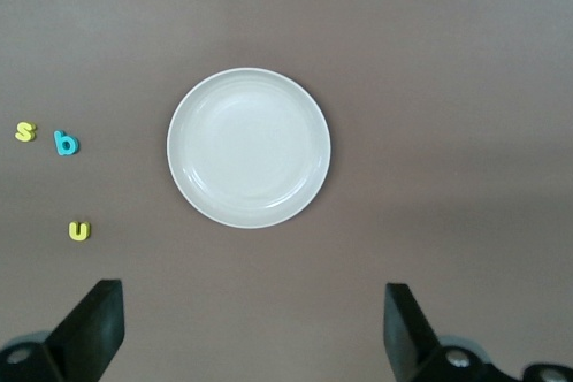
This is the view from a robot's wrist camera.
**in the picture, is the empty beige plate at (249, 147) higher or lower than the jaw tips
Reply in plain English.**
In the picture, the empty beige plate at (249, 147) appears higher than the jaw tips.

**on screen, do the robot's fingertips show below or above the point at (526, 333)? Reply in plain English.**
In the frame, the robot's fingertips are above the point at (526, 333).

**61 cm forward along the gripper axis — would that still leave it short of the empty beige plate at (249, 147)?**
nope

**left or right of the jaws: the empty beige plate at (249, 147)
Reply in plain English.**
The side of the gripper that the empty beige plate at (249, 147) is on is the left.

